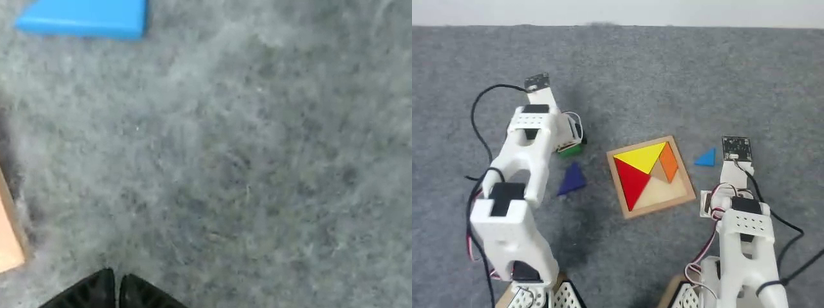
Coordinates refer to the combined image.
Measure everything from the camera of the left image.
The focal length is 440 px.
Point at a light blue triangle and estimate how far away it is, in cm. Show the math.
Location: (95, 5)
Edge pixels: (24, 10), (146, 10)
Size in the image = 146 - 24 = 122 px
Physical size ~ 3.2 cm
Distance = focal length * physical size / size in the image = 440 * 3.2 / 122 = 11.5 cm
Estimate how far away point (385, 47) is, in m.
0.125
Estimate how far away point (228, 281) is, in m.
0.132
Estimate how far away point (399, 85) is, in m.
0.126
